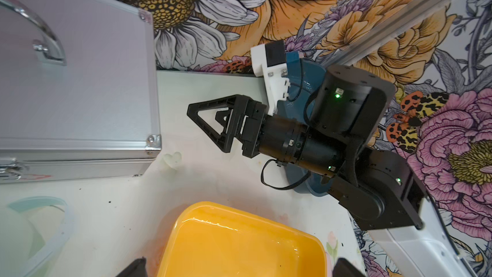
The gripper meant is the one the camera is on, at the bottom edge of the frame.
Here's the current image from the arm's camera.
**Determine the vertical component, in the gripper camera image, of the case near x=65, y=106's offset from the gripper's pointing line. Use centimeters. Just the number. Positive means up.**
5.2

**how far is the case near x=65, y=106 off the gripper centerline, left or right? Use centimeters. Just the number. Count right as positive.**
-15.3

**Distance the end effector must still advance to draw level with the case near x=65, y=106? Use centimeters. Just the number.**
10.7

